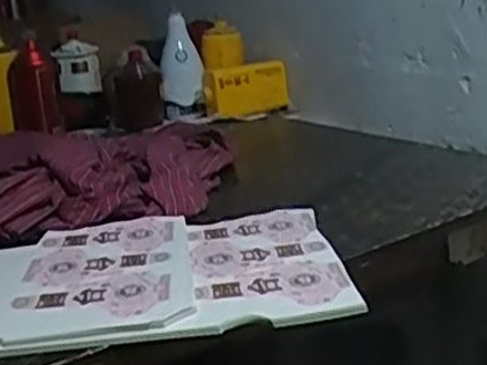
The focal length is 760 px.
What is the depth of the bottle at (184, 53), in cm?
149.4
